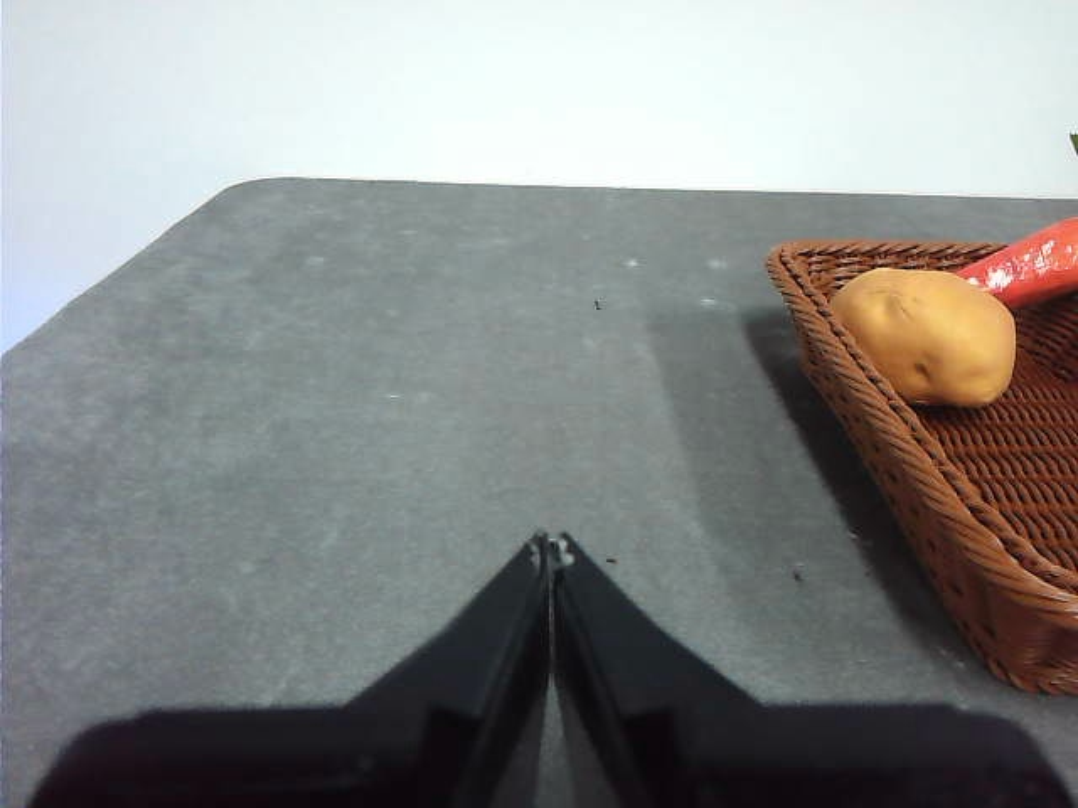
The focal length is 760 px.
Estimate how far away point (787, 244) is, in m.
0.440
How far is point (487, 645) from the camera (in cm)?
9.1
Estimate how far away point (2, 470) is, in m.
0.345
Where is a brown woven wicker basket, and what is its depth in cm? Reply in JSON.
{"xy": [989, 571], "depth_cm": 22.4}
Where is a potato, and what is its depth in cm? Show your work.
Location: (933, 332)
Edges: (919, 402), (925, 271)
Span in pixels = √((925 − 919)² + (402 − 271)²) = 131 px
Physical span ≈ 6.4 cm
Depth = focal length × physical span ÷ span in pixels = 760 × 6.4 ÷ 131 = 37.1 cm
